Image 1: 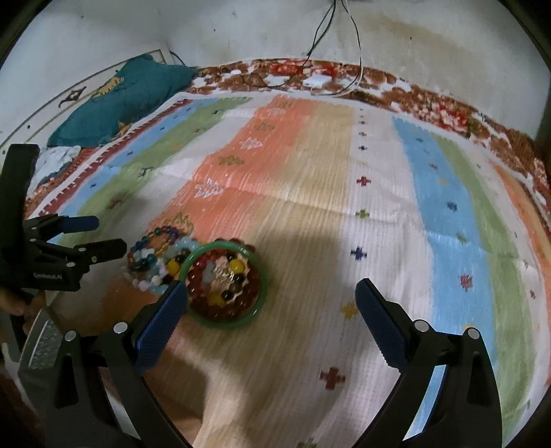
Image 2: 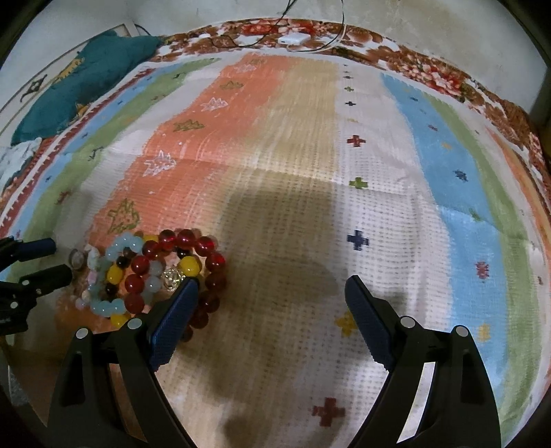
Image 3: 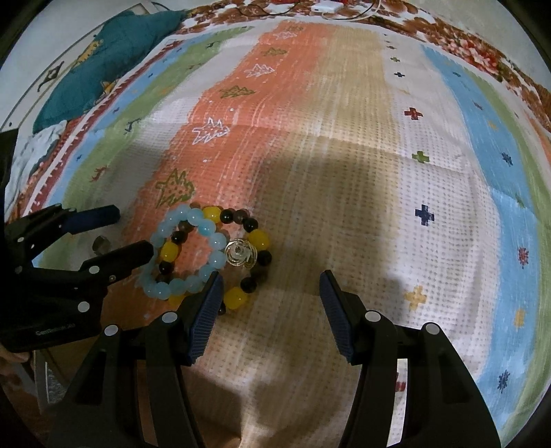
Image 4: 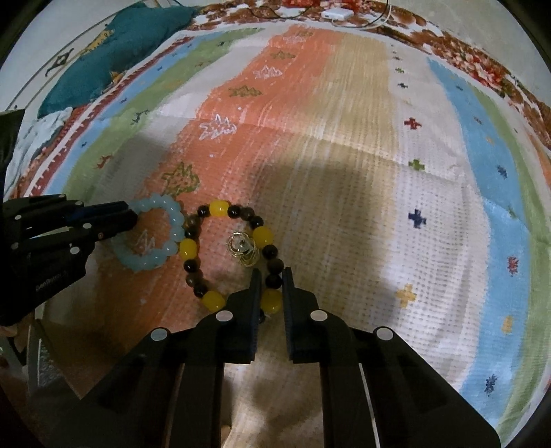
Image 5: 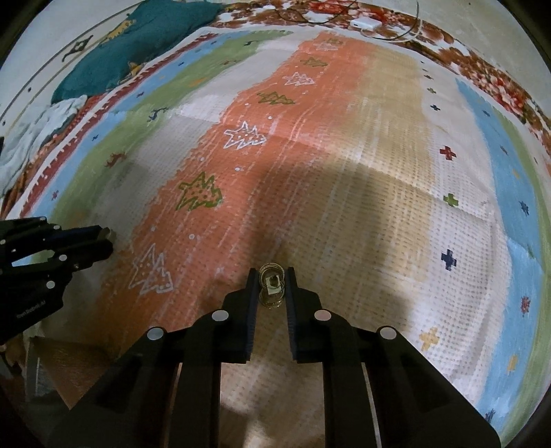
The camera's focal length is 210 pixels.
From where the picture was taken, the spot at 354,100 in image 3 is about eighteen centimetres away.
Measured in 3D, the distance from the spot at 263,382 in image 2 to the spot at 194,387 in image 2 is four centimetres.
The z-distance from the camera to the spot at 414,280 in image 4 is twelve centimetres.
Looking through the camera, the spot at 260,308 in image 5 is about twelve centimetres away.
